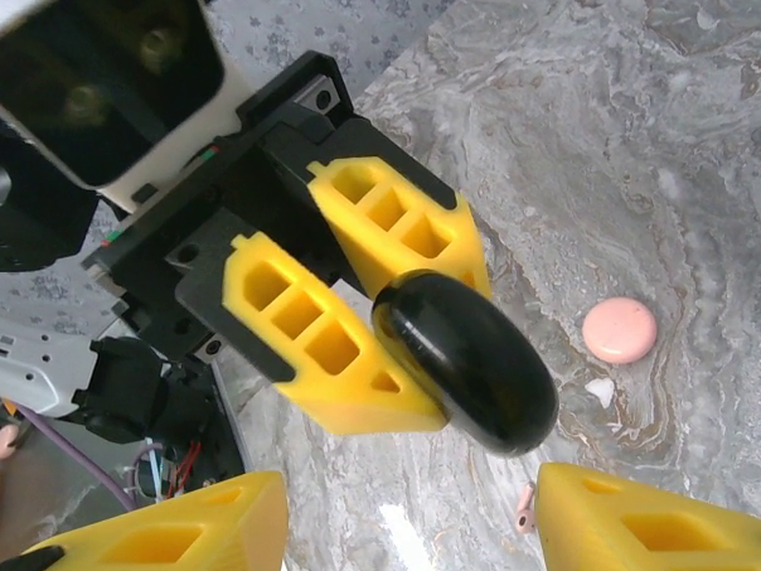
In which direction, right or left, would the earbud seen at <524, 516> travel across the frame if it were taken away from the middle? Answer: right
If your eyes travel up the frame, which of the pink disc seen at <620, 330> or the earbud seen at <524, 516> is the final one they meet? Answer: the pink disc
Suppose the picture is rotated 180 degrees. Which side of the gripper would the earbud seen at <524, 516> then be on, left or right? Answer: left
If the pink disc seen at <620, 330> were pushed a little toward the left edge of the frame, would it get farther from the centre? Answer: no
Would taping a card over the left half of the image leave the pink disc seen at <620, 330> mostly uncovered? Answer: yes
